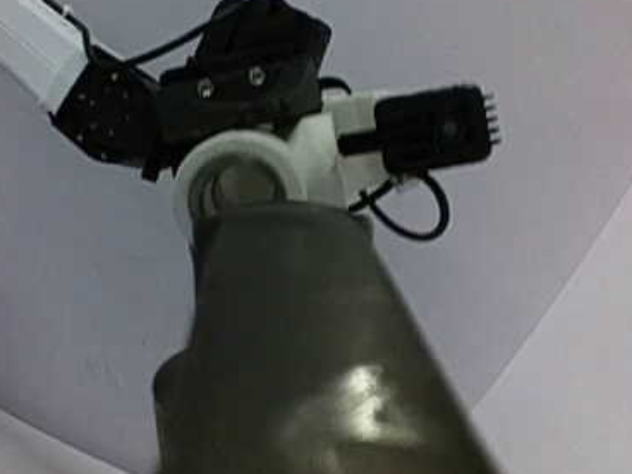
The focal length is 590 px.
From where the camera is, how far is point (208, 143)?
0.251 metres

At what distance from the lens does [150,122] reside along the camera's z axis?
0.319 meters

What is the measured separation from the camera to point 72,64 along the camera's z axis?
329 mm

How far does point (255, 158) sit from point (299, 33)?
11.0 centimetres

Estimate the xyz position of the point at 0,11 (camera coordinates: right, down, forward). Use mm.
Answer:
(-210, -149, 335)

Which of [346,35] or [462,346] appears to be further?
[462,346]

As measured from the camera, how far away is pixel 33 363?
2.243ft

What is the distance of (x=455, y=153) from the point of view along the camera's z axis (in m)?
0.252

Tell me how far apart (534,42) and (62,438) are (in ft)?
2.704

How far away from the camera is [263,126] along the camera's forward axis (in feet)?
0.852

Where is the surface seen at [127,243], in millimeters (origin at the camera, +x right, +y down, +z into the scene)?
(-219, 9, 669)

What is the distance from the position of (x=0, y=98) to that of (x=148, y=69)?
174 mm

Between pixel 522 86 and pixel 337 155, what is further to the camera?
pixel 522 86

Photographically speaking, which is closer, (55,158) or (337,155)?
(337,155)

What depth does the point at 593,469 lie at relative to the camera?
0.640 m

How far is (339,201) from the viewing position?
261mm

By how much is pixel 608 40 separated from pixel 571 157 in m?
0.179

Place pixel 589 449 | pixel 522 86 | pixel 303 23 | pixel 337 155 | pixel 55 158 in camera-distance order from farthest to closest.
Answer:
pixel 522 86, pixel 589 449, pixel 55 158, pixel 303 23, pixel 337 155

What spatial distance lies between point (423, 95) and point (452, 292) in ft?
1.904

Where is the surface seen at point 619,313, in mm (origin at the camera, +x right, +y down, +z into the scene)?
(413, 109, 734)

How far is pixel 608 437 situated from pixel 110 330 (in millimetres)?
630

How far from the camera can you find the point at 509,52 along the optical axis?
0.712m

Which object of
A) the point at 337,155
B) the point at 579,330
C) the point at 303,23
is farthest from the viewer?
the point at 579,330
